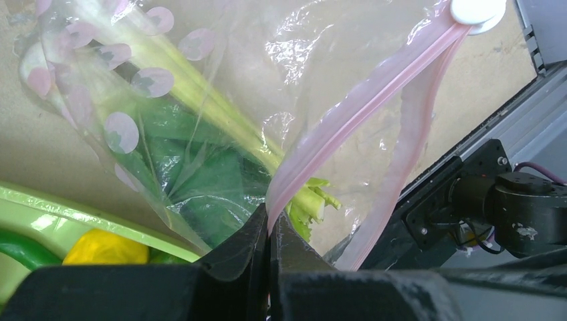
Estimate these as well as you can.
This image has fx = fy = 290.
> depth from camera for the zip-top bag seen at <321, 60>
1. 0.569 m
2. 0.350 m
2
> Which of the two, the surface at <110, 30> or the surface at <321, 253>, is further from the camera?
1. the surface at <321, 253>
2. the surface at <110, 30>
1
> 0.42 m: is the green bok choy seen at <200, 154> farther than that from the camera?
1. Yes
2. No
2
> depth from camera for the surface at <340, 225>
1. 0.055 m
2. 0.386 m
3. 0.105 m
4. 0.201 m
2
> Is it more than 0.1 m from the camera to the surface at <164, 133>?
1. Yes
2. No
1
